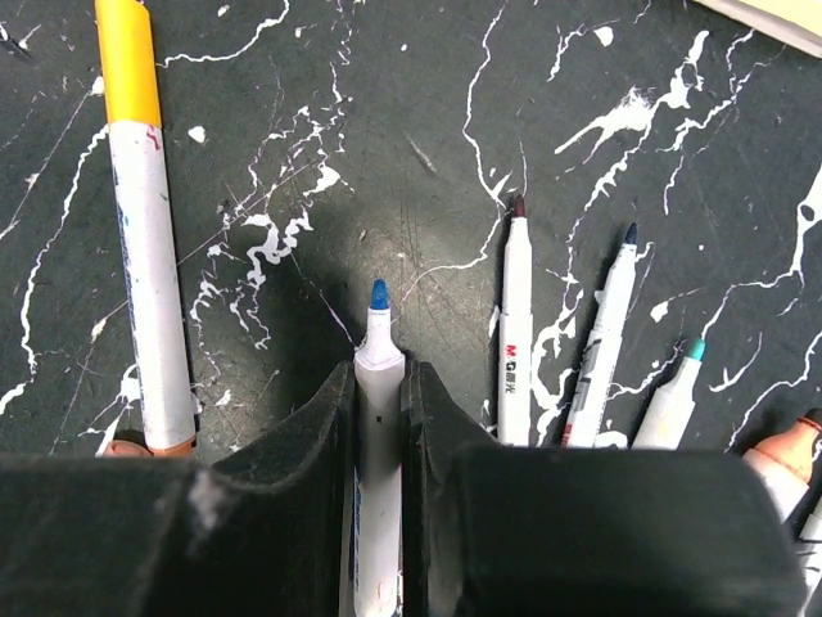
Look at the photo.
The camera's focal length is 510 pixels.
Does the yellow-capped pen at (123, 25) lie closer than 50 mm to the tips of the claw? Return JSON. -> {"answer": false}
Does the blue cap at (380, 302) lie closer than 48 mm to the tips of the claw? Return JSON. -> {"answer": true}
